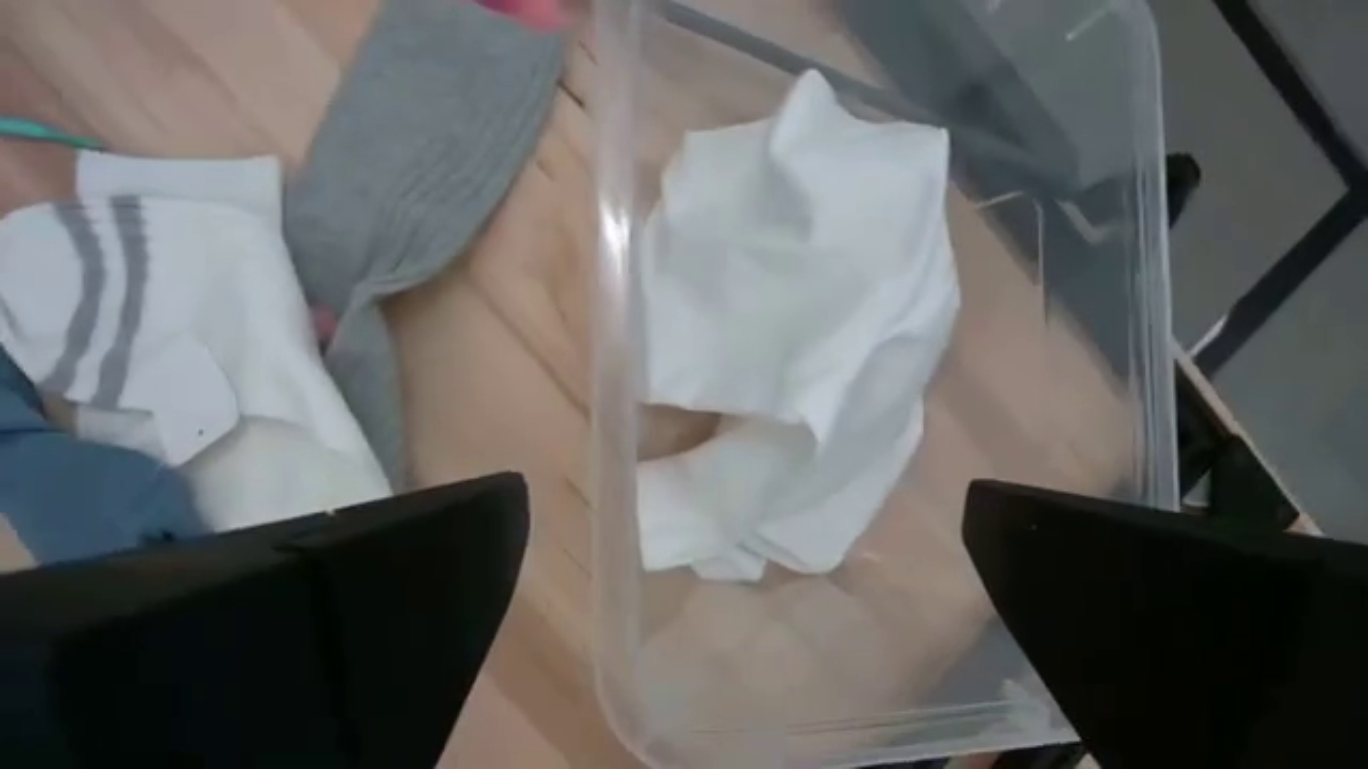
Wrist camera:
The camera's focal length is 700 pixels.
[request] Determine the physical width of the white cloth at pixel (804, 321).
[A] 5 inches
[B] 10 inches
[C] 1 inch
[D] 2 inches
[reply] A
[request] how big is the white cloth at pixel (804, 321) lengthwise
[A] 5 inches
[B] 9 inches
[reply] B
